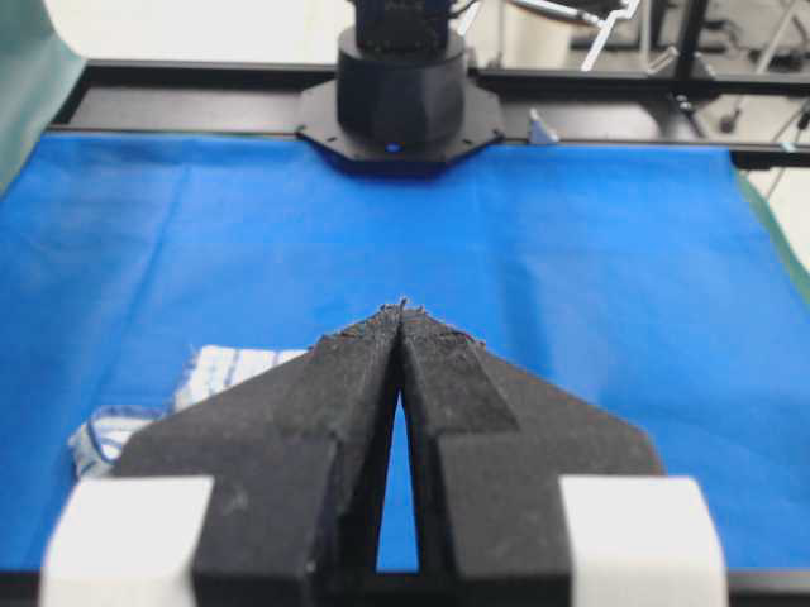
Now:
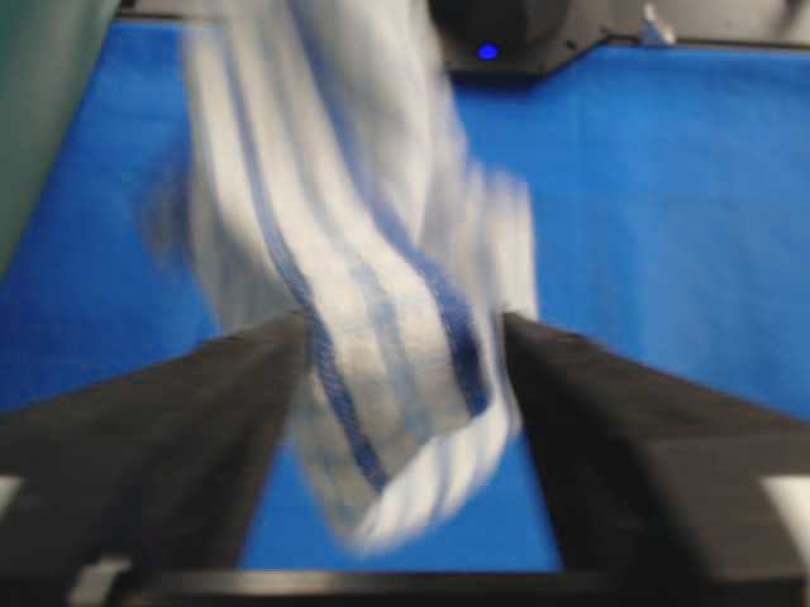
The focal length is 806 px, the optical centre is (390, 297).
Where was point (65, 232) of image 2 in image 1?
out of view
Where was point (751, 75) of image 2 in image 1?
[628, 163]
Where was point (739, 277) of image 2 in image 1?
[636, 304]
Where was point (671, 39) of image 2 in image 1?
[555, 138]
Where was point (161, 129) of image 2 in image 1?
[85, 211]
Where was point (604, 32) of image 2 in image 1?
[496, 133]
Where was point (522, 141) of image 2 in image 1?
[427, 213]
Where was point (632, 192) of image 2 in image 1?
[531, 247]
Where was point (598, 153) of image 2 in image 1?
[497, 220]
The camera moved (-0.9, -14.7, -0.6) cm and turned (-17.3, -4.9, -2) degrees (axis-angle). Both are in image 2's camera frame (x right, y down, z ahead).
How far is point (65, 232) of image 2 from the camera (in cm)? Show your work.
Same point in image 1: out of view, so can't triangulate
Depth ~ 59.3 cm
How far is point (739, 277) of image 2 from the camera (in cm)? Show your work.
Same point in image 1: (636, 304)
Lens distortion: small
Corrected for the turn = (636, 304) rotated by (17.3, 4.9, 2) degrees = (731, 60)
Disparity in y = 60 - 277 = -217 px
Pixels from centre = 60 - 297 = -237 px
Depth = (focal length * move down - pixels from centre * move ahead) / disparity = (806 * (-14.7) - (-237) * (-0.6)) / (-217) = (-11848.2 - 142.2) / (-217) = -11990.4 / (-217) = 55.3 cm
